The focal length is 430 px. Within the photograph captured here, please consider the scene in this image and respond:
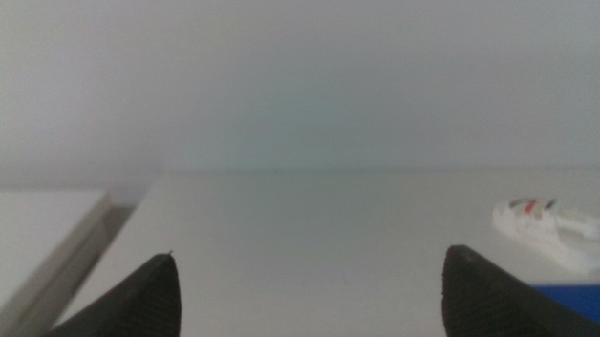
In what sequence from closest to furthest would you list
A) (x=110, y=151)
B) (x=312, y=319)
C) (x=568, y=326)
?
(x=568, y=326), (x=312, y=319), (x=110, y=151)

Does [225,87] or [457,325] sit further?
[225,87]

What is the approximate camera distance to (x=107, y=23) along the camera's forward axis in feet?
1.834

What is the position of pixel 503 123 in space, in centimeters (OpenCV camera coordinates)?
(28.9, -6.4, 61.3)

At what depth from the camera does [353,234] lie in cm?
48.7

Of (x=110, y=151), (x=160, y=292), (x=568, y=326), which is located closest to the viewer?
(x=568, y=326)

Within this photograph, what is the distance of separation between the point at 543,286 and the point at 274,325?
9.86 inches

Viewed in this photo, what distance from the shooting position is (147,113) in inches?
23.97

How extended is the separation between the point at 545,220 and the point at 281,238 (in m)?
0.286

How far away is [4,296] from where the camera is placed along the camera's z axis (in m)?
0.388

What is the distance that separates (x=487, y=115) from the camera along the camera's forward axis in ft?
1.996

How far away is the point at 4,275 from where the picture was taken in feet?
1.371

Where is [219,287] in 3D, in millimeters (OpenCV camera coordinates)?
(-76, 113, 408)

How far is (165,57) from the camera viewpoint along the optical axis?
0.577 metres

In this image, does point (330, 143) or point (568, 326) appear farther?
point (330, 143)

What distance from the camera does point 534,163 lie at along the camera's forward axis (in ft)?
2.101

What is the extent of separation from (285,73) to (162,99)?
17.3 centimetres

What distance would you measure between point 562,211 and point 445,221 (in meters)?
0.121

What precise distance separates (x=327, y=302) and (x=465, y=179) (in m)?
0.321

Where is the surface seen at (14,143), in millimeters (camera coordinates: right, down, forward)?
(-411, -36, 628)

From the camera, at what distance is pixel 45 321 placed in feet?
1.408

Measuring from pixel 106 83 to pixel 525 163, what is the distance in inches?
23.88

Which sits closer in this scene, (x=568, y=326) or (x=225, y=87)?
(x=568, y=326)
